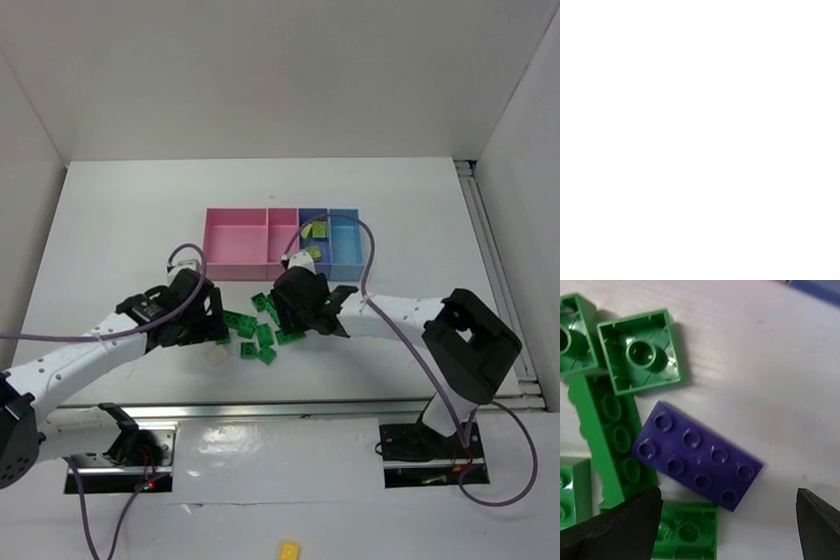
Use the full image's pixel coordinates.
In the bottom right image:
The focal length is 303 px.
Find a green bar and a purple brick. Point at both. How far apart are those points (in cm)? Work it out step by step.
Green bar: pixel (610, 439), depth ≈ 13.8 cm
Purple brick: pixel (695, 457), depth ≈ 15.1 cm
Difference across the image ≈ 3.9 cm
Depth difference = 15.1 - 13.8 = 1.3 cm
Distance = sqrt(difference across the image^2 + depth difference^2) = sqrt(3.9^2 + 1.3^2) = 4.1 cm
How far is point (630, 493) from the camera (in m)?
0.145
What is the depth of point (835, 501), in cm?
17.5
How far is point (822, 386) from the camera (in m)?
0.160
